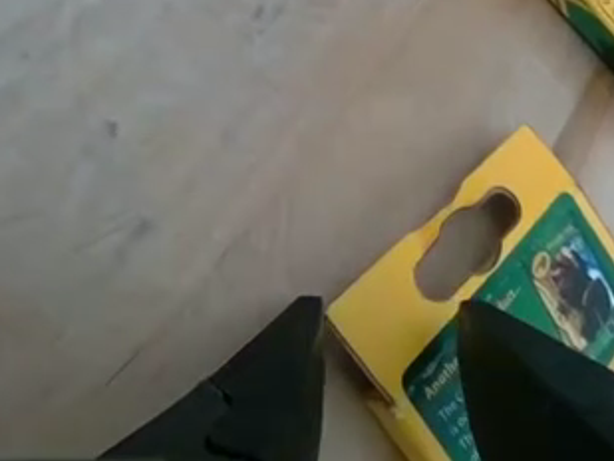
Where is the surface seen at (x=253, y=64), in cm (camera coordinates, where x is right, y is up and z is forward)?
(-0.9, 2.9, 11.4)

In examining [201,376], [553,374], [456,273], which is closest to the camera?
[553,374]

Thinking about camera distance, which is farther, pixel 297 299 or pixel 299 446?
pixel 297 299

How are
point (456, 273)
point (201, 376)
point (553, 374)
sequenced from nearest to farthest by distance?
1. point (553, 374)
2. point (201, 376)
3. point (456, 273)

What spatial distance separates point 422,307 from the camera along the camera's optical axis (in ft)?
0.37

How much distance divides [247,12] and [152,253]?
0.05m

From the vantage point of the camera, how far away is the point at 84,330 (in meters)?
0.09

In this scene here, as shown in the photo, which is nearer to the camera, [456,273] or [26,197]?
[26,197]

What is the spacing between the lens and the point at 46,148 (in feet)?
0.31

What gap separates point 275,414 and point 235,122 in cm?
5.8

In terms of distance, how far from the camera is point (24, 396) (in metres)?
0.09

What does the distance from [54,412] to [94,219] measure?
0.03 m

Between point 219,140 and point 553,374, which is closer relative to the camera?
point 553,374

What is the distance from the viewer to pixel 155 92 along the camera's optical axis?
0.10 m

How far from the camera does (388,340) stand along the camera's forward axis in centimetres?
10.9

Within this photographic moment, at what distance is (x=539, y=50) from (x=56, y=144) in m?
0.12

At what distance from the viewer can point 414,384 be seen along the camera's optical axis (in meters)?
0.11

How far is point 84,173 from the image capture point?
0.317 ft

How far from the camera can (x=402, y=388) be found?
4.27 inches

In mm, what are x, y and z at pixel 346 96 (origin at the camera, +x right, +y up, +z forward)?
(8, 26, 123)

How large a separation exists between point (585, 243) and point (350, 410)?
0.203 feet

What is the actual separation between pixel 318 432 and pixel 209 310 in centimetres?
2.5

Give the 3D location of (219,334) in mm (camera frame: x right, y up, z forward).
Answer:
(-14, -16, 103)
